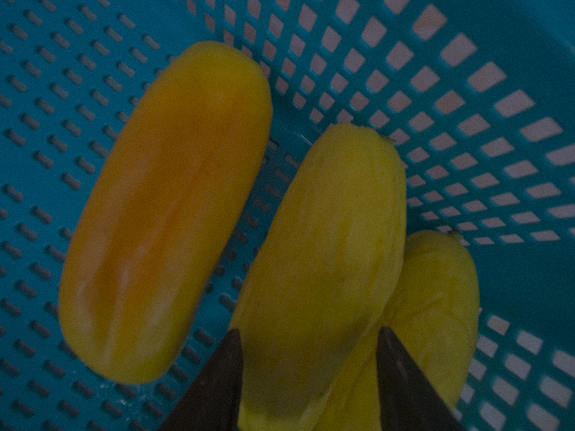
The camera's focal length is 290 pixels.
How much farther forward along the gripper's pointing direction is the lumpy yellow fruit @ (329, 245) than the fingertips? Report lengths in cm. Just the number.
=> 1.7
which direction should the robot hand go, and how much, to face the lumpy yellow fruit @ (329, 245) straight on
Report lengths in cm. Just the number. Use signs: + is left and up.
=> (-0.8, +2.4)
